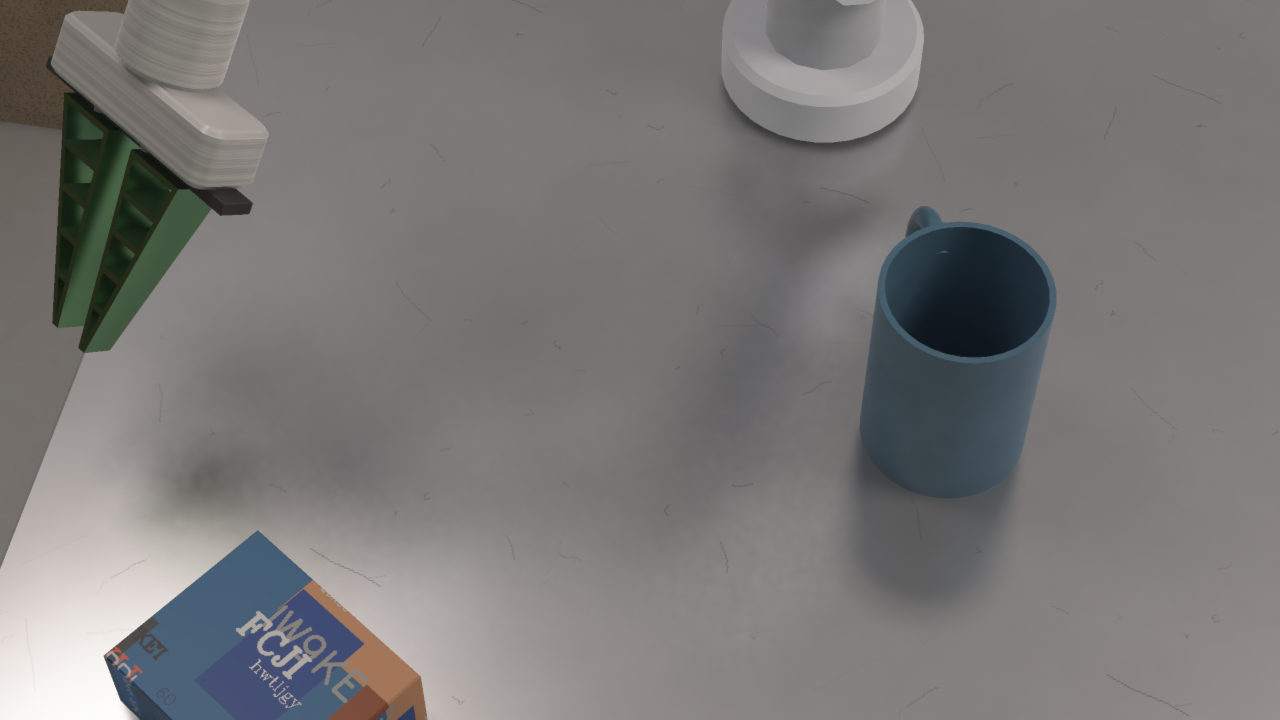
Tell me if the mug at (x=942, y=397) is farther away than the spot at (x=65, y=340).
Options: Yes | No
No
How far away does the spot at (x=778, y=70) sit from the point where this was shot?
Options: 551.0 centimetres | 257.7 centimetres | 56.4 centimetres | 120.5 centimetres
120.5 centimetres
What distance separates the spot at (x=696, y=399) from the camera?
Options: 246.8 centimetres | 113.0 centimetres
113.0 centimetres
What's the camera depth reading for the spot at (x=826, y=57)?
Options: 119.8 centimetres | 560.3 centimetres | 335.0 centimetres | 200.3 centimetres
119.8 centimetres
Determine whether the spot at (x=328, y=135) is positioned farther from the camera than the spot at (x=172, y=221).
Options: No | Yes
Yes
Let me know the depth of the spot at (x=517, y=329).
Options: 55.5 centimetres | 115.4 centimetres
115.4 centimetres
